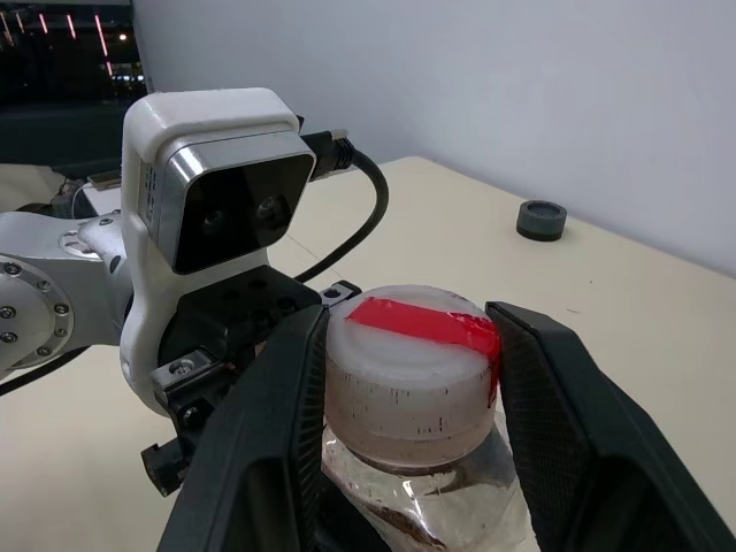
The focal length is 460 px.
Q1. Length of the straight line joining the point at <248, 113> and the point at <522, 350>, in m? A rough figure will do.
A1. 0.09 m.

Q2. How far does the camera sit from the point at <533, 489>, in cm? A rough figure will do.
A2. 8 cm.

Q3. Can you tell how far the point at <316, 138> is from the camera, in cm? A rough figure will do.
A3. 14 cm.

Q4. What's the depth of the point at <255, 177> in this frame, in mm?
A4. 120 mm.

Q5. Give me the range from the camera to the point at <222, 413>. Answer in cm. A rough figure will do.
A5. 7 cm.

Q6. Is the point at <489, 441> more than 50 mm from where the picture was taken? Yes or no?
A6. Yes.

